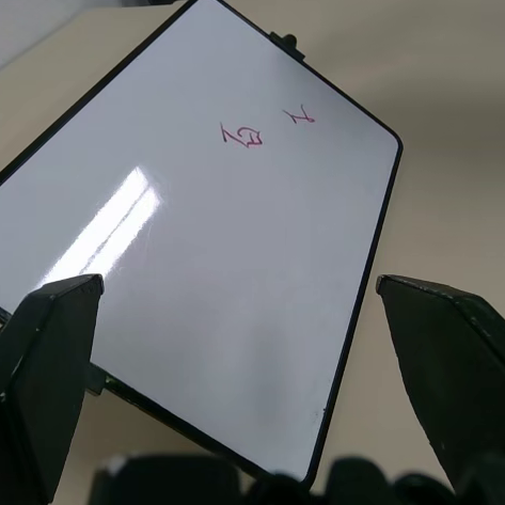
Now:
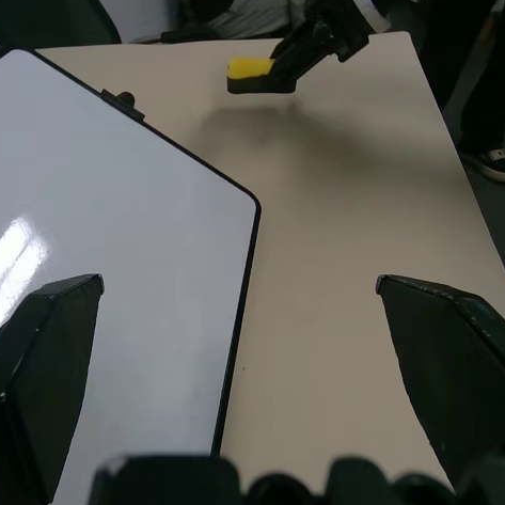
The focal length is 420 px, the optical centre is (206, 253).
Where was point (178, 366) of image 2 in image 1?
[336, 278]
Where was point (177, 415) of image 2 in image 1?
[333, 317]
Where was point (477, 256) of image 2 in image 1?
out of view
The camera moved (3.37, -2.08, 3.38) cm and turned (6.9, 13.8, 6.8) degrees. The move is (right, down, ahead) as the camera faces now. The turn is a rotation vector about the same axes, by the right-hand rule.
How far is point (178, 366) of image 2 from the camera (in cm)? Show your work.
In image 1: (336, 278)
Lens distortion: small
With the camera's turn undone = (336, 278) rotated by (-6.9, -13.8, -6.8) degrees = (237, 318)
Parallax in x = 237 - 178 = 59 px
Pixels from centre = 237 - 206 = 31 px
Depth = (focal length · move right - pixels from centre · move ahead) / parallax = (420 · 3.37 - 31 · 3.38) / 59 = (1415.4 - 104.78) / 59 = 1310.62 / 59 = 22.2 cm
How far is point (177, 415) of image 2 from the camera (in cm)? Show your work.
In image 1: (333, 317)
Lens distortion: small
With the camera's turn undone = (333, 317) rotated by (-6.9, -13.8, -6.8) degrees = (239, 357)
Parallax in x = 239 - 177 = 62 px
Pixels from centre = 239 - 206 = 33 px
Depth = (focal length · move right - pixels from centre · move ahead) / parallax = (420 · 3.37 - 33 · 3.38) / 62 = (1415.4 - 111.54) / 62 = 1303.86 / 62 = 21.0 cm
